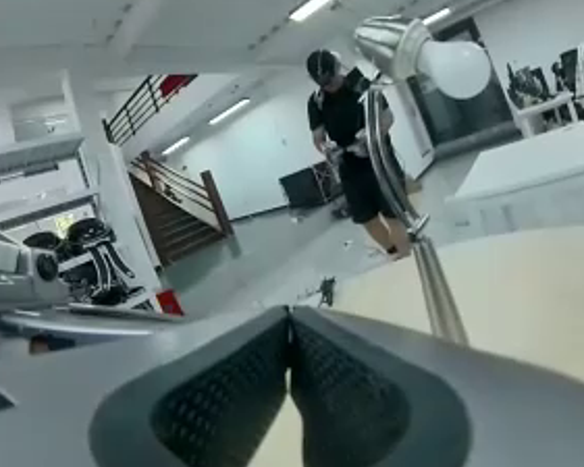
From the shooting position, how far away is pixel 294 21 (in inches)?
135.67

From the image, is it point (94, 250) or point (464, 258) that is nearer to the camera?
point (464, 258)

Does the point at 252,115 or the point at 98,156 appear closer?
the point at 98,156

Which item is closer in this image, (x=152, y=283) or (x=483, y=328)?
(x=483, y=328)

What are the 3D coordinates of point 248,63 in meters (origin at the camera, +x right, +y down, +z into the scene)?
(-0.646, -2.415, 4.019)

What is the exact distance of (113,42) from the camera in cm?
245.3

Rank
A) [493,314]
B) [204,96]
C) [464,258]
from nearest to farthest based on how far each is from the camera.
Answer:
[493,314], [464,258], [204,96]

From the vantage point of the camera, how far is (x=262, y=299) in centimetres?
305.0

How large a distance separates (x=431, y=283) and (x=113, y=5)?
10.013 ft

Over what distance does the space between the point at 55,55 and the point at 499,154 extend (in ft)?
11.756

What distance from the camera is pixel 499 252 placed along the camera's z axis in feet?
2.206

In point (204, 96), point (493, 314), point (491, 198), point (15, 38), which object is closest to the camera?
point (493, 314)

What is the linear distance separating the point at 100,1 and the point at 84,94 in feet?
2.829

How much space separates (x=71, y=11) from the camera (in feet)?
6.005

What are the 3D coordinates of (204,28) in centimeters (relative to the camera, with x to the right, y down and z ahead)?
(-102.5, -229.1, 298.3)

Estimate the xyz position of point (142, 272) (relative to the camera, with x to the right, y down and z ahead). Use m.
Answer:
(-1.129, 0.333, 2.320)

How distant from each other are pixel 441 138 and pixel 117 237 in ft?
17.303

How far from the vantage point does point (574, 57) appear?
8.774 feet

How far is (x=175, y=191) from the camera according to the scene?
598.4 centimetres

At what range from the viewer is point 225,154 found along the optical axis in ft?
17.990

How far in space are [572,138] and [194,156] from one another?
5.812m

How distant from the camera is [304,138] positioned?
4.756m

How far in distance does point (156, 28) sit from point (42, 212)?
6.982 feet
